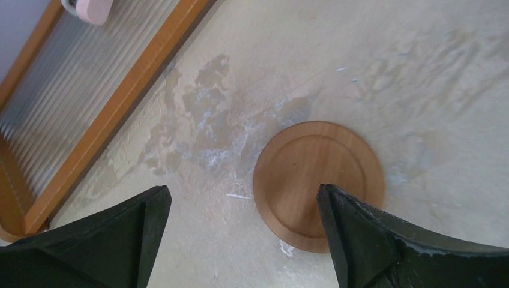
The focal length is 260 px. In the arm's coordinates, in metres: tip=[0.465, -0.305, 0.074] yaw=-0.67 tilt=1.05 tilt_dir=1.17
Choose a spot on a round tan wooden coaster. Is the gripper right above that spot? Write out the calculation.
Round tan wooden coaster: pixel (317, 154)
Going straight down, the gripper lands at: (273, 189)
Offset right in the image ≈ 0.033 m
Offset up in the image ≈ 0.025 m
Image right, in the arm's axes = (cos(yaw), sin(yaw)) = (cos(-0.67), sin(-0.67)) = (0.784, -0.621)
Image up, in the arm's axes = (-sin(yaw), cos(yaw)) = (0.621, 0.784)
Move = offset right × image right + offset up × image up = 0.033 × (0.784, -0.621) + 0.025 × (0.621, 0.784) = (0.041, -0.001) m
Target = tip + move = (0.465, -0.305) + (0.041, -0.001) = (0.506, -0.306) m
Distance to move = √(0.041² + (-0.001)²) = 0.041 m
Lined up (within 0.02 m)? 0.041 ≥ 0.02, so no
